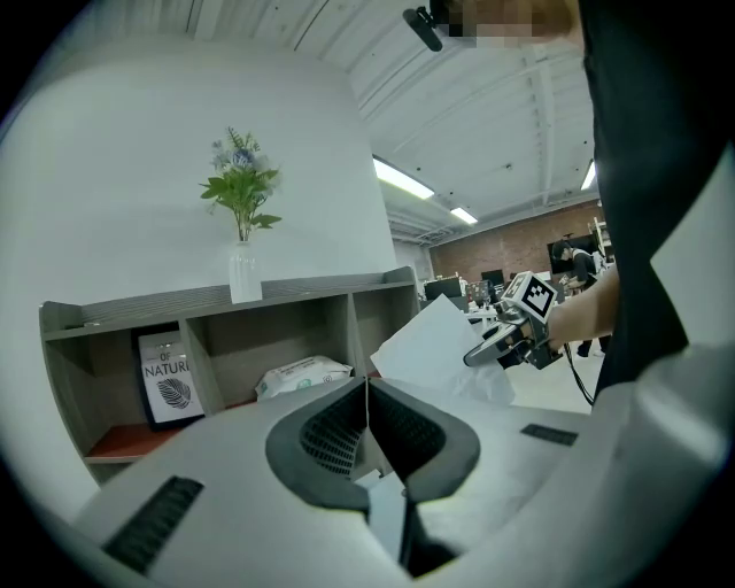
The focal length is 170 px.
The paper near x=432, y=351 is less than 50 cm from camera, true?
Yes.

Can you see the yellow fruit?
No.

